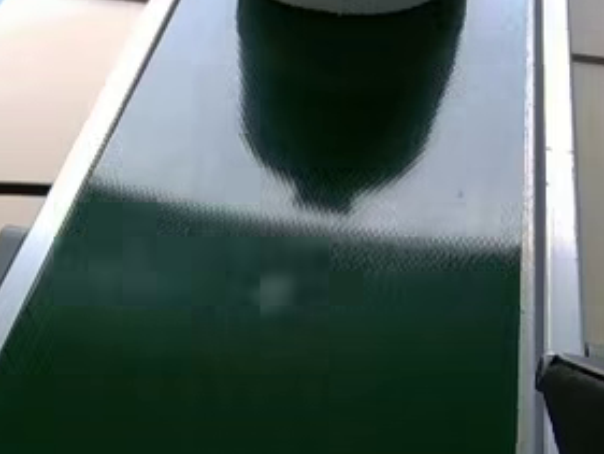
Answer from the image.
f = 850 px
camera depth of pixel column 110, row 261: 155 mm
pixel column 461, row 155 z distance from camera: 175 mm
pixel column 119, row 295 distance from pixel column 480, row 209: 70 mm
